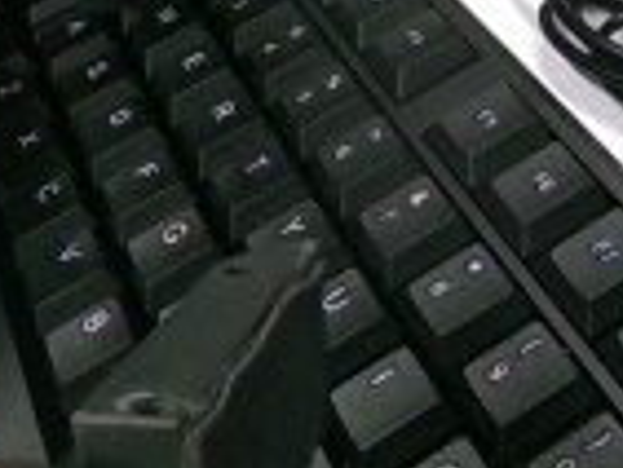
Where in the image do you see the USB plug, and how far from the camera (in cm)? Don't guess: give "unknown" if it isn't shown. unknown
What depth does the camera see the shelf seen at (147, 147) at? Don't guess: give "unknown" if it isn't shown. unknown
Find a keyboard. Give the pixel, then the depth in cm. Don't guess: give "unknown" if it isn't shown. (311, 147), 18.9cm
